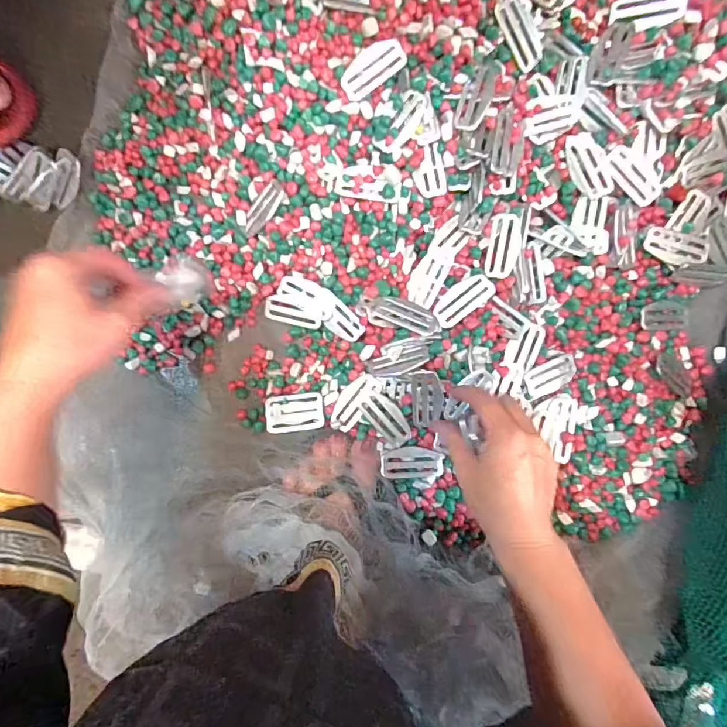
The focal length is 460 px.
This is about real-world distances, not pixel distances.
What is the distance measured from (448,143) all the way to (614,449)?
0.323 metres

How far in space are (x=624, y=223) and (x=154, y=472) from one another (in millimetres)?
508

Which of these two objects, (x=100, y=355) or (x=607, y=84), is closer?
(x=100, y=355)

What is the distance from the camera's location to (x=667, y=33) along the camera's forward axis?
395mm

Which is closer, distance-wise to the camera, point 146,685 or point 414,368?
point 146,685

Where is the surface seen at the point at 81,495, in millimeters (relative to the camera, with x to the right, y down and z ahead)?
(-275, 129, 451)

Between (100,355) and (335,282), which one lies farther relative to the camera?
(335,282)

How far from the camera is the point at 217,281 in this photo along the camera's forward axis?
45.4cm

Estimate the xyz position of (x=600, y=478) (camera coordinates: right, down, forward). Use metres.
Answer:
(0.231, 0.112, 0.435)

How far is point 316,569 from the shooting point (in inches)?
10.67

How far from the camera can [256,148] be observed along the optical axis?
431 mm

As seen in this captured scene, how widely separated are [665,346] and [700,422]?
0.083 metres

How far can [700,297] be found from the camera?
0.446m

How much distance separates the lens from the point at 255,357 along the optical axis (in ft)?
1.531

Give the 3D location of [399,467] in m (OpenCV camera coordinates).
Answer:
(0.035, 0.101, 0.437)

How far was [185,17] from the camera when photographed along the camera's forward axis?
0.430 meters

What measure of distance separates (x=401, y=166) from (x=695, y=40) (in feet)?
0.878

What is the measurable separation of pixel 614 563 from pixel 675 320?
0.811ft

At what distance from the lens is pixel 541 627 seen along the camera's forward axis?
11.26 inches

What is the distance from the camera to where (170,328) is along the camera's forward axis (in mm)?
458

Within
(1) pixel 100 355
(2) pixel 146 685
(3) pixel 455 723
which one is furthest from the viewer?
(3) pixel 455 723

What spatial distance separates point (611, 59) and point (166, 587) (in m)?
0.647

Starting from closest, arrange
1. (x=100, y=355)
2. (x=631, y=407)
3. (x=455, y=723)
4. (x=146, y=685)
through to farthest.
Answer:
1. (x=146, y=685)
2. (x=100, y=355)
3. (x=455, y=723)
4. (x=631, y=407)
